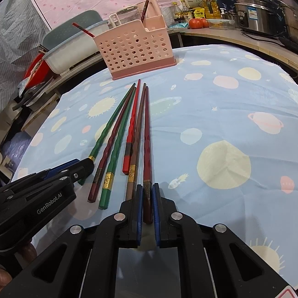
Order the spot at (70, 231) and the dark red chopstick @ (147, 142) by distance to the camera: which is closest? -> The spot at (70, 231), it seems.
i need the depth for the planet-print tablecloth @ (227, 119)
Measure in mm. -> It's 151 mm away.
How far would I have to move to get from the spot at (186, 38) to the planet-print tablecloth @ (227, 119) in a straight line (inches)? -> They're about 29.6 in apart.
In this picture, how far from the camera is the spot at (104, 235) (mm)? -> That's 59 mm.
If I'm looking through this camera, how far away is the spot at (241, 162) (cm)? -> Its depth is about 11.2 cm.
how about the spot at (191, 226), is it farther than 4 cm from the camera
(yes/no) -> yes
